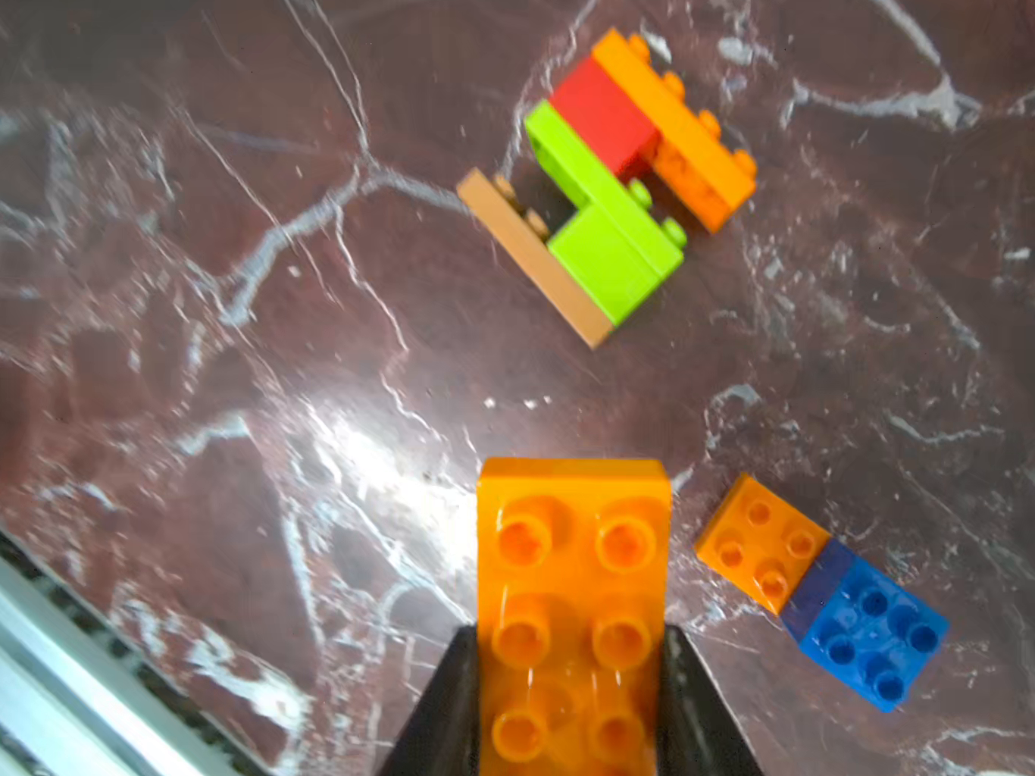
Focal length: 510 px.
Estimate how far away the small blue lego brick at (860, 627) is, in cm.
14.4
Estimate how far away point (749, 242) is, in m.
0.184
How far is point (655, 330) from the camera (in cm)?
18.7
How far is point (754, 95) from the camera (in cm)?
18.4
